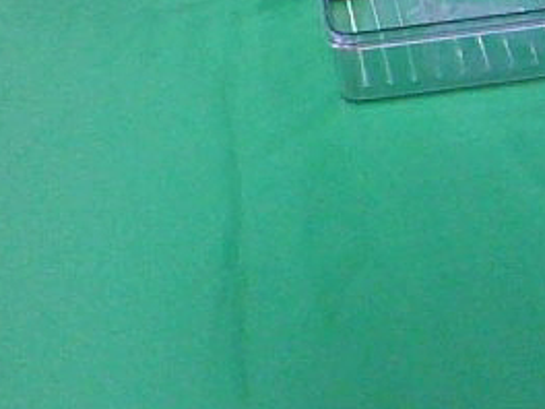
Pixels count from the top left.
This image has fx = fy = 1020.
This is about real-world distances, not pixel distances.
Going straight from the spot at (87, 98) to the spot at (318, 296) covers 14.4cm.
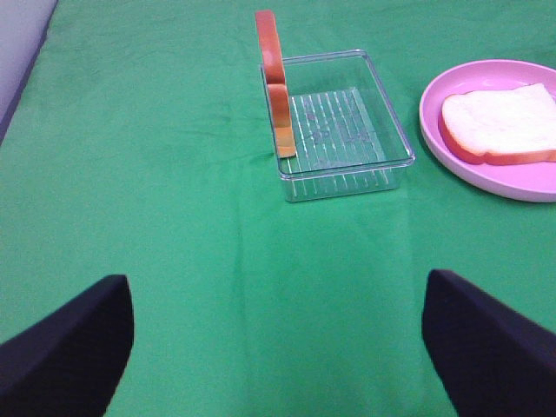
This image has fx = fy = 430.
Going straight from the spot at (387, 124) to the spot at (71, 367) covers 43.5cm.
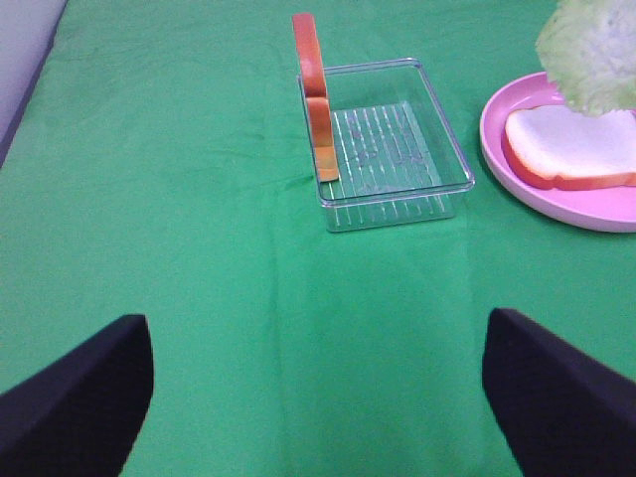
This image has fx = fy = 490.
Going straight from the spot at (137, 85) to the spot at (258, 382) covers 41.0cm.
